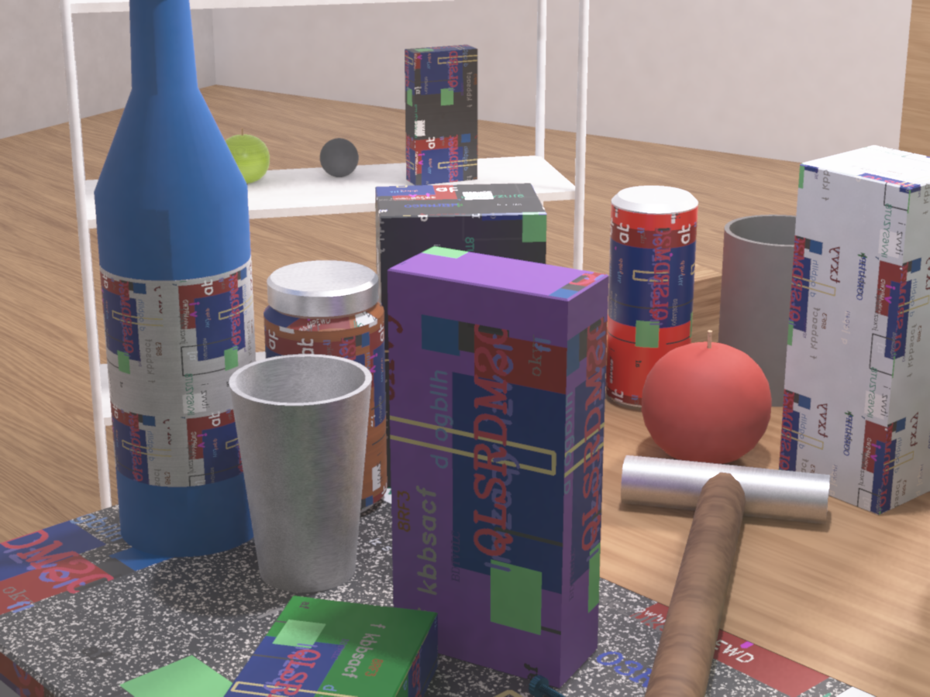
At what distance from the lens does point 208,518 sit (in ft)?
2.825

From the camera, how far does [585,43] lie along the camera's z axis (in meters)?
2.141

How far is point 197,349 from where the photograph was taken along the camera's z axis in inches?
32.63

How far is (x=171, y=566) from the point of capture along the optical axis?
85.5 cm

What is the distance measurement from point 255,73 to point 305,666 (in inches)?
198.29

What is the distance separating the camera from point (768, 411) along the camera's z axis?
0.955 meters

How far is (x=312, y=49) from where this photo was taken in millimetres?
5434

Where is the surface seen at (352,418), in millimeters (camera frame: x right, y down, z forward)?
(-54, 34, 801)

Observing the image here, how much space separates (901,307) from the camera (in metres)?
0.870

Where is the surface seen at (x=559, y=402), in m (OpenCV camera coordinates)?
(0.039, 0.023, 0.699)

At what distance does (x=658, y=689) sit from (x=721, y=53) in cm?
414.1

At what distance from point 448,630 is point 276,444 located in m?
0.121

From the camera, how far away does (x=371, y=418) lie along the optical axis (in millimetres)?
894

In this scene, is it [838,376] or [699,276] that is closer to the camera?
[838,376]

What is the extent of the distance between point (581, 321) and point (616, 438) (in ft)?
1.059

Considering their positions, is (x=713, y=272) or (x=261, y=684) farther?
(x=713, y=272)

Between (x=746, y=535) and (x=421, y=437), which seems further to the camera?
(x=746, y=535)

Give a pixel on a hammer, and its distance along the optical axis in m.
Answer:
(711, 548), 0.817 m
